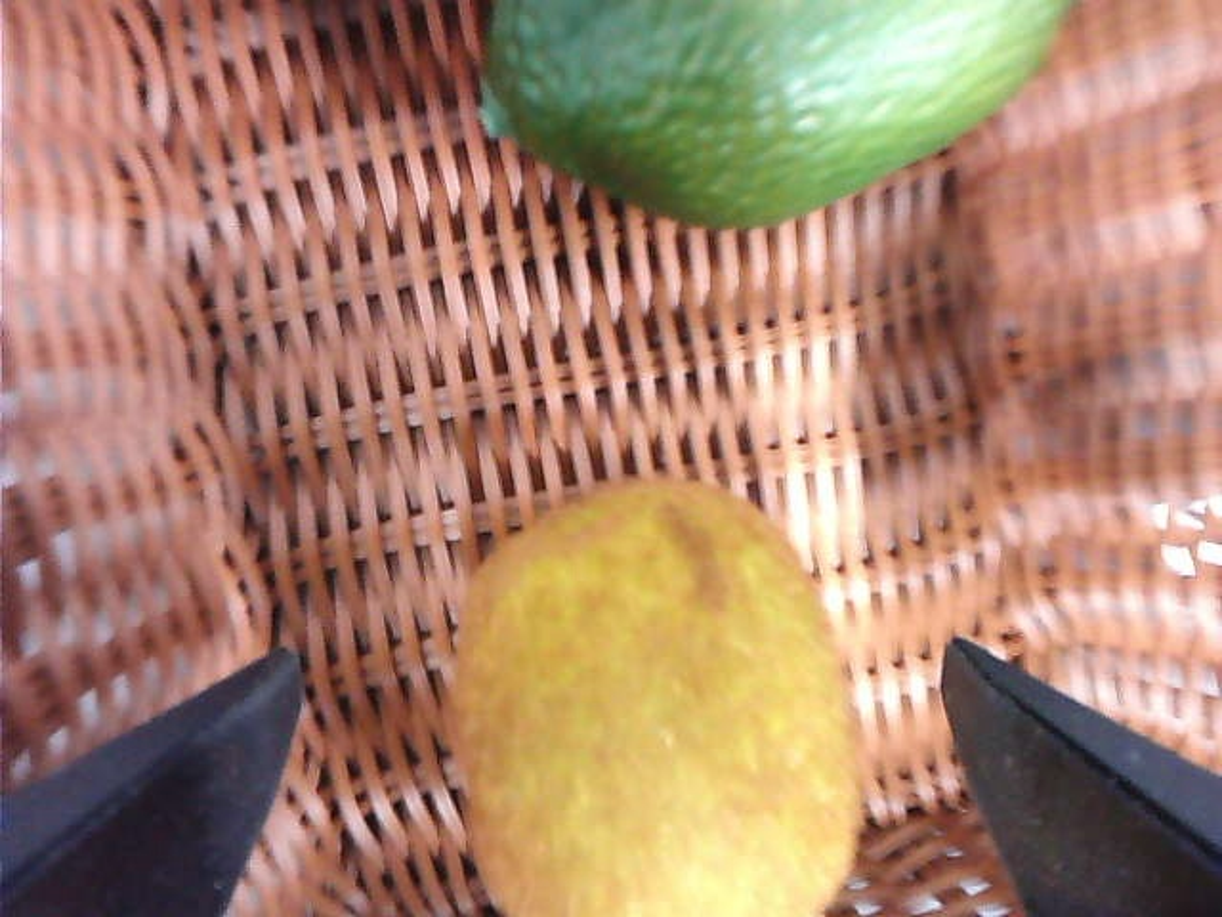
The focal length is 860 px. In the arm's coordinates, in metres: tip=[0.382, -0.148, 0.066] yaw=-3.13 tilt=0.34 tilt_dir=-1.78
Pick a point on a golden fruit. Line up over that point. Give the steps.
Golden fruit: pixel (659, 709)
Going straight down, the gripper lands at: (632, 668)
Offset right in the picture ≈ 0.002 m
Offset up in the picture ≈ 0.000 m
Picture right, in the arm's axes = (cos(yaw), sin(yaw)) = (cos(-3.13), sin(-3.13)) = (-1.000, -0.012)
Picture up, in the arm's axes = (-sin(yaw), cos(yaw)) = (0.012, -1.000)
Move = offset right × picture right + offset up × picture up = 0.002 × (-1.000, -0.012) + 0.000 × (0.012, -1.000) = (-0.002, 0.000) m
Goal = tip + move = (0.382, -0.148) + (-0.002, 0.000) = (0.380, -0.148) m
Length of the move = √((-0.002)² + 0.000²) = 0.002 m
Lined up to begin with (within 0.02 m)? 0.002 < 0.02, so yes
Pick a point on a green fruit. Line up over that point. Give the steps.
Green fruit: pixel (764, 98)
Going straight down, the gripper lands at: (632, 668)
Offset right in the picture ≈ 0.015 m
Offset up in the picture ≈ 0.074 m
Picture right, in the arm's axes = (cos(yaw), sin(yaw)) = (cos(-3.13), sin(-3.13)) = (-1.000, -0.012)
Picture up, in the arm's axes = (-sin(yaw), cos(yaw)) = (0.012, -1.000)
Move = offset right × picture right + offset up × picture up = 0.015 × (-1.000, -0.012) + 0.074 × (0.012, -1.000) = (-0.014, -0.074) m
Goal = tip + move = (0.382, -0.148) + (-0.014, -0.074) = (0.368, -0.222) m
Length of the move = √((-0.014)² + (-0.074)²) = 0.075 m
Lined up to begin with (within 0.02 m)? 0.075 ≥ 0.02, so no
